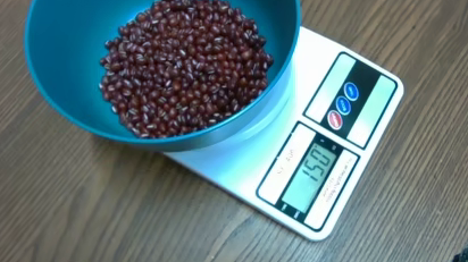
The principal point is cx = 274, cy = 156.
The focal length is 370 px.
Where is the display located with respect to the camera? Answer as x, y, z in inches, with axes x right, y up, z backward. -> (1.0, -0.8, -10.8)
